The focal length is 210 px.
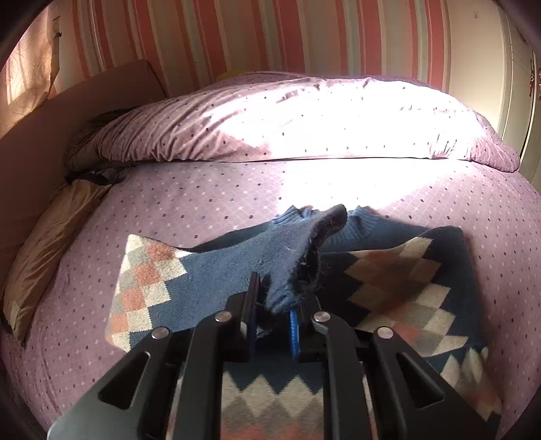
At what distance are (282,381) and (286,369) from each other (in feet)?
0.057

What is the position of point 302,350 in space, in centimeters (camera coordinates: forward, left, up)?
(6.6, -1.2, -4.7)

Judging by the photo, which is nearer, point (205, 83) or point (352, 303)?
point (352, 303)

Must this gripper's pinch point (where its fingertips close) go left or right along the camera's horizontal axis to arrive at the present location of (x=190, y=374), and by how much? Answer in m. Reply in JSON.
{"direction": "left", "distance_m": 0.024}

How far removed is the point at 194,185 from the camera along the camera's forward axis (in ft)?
1.661

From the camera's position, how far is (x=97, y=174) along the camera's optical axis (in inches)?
25.41

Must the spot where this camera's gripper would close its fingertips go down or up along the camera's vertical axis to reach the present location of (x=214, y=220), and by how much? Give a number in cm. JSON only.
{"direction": "up", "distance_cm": 4.0}

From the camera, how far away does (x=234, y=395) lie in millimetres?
180

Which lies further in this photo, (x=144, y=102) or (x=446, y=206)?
(x=144, y=102)

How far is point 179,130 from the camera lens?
1.720 ft

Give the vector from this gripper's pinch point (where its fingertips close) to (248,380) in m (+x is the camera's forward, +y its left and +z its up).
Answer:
(0.064, 0.027, -0.153)

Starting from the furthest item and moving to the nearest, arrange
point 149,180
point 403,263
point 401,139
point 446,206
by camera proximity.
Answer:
point 149,180, point 401,139, point 446,206, point 403,263

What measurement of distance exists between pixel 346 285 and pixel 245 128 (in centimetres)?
44.0

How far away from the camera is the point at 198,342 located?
0.060m

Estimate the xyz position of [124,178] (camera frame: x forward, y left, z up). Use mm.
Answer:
(608, 533, 160)

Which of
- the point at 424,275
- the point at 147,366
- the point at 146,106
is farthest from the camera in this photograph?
the point at 146,106

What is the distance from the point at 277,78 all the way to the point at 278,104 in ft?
1.073

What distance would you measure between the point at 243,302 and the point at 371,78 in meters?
0.865

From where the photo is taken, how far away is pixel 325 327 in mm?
70

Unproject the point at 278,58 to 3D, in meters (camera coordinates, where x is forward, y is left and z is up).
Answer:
(1.055, -0.050, 1.073)

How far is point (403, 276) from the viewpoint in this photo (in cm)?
24.5

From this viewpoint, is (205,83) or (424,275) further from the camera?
(205,83)

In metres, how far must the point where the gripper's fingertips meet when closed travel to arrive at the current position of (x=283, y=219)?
0.240

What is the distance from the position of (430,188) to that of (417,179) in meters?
0.042

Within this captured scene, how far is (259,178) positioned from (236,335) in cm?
44.4

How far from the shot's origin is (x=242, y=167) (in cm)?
54.7

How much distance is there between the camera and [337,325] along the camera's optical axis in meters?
0.071
